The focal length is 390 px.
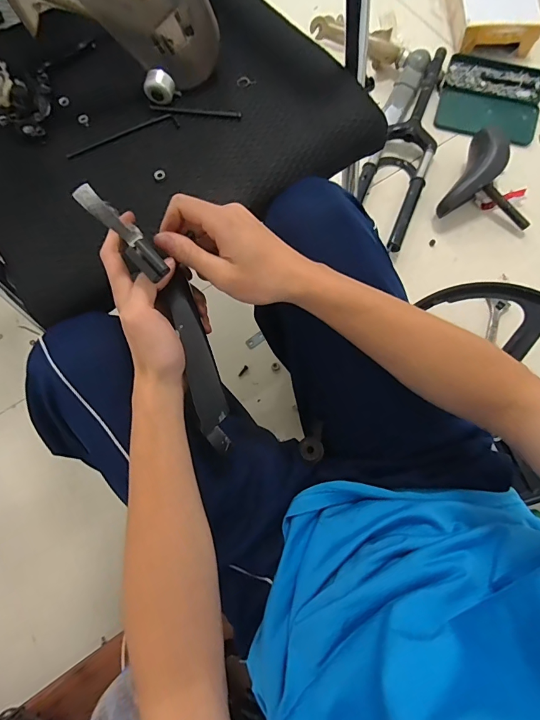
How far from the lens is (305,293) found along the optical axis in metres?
0.330

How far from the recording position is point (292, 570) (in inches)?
15.40

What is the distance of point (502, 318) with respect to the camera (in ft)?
2.830

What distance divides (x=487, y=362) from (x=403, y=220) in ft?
2.210

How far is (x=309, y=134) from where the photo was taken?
45.9 centimetres

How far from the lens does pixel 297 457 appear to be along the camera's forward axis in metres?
0.469

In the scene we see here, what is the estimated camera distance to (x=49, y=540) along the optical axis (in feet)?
2.616

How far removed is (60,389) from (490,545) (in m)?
0.400

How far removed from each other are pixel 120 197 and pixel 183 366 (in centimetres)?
23.3

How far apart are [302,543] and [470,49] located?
1.324m

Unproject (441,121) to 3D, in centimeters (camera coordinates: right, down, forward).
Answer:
(45.5, -63.0, 104.1)

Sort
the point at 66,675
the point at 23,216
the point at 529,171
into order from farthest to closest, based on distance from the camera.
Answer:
the point at 529,171, the point at 66,675, the point at 23,216

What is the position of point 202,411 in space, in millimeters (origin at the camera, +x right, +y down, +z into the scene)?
(-59, 45, 341)

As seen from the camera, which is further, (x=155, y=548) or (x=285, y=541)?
(x=285, y=541)

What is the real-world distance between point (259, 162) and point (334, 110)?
0.114 m

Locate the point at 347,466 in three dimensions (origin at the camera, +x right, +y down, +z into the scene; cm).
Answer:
(9.1, 12.5, 46.1)

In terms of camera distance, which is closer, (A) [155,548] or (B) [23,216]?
(A) [155,548]

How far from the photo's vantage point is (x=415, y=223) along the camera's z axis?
0.925 m

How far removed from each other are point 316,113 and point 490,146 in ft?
2.028

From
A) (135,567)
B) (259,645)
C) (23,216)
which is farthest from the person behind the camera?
(23,216)

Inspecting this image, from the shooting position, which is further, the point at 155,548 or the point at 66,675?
the point at 66,675

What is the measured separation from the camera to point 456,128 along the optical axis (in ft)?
3.304

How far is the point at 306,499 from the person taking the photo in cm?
41.4
